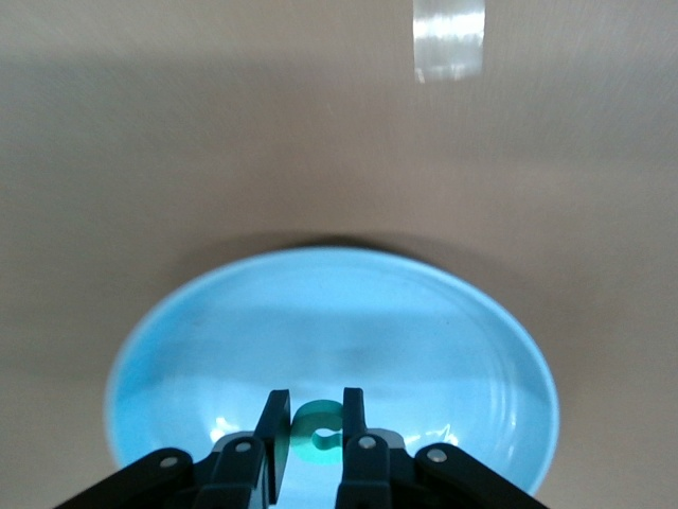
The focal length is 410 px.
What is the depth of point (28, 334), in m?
0.19
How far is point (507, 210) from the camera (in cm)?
16.5
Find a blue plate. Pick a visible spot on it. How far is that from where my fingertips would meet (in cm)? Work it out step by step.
Where the fingertips would meet: at (316, 414), depth ~ 16.4 cm
Blue plate: at (314, 322), depth ~ 18.0 cm
Ahead = object depth - fingertip depth = 18.0 - 16.4 = 1.6 cm
Right of the fingertips ~ -0.2 cm
Down from the fingertips ~ -3.4 cm
Straight-line distance = sqrt(ahead**2 + right**2 + down**2) = sqrt(1.6**2 + (-0.2)**2 + (-3.4)**2) = 3.8 cm
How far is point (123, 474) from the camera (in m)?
0.10
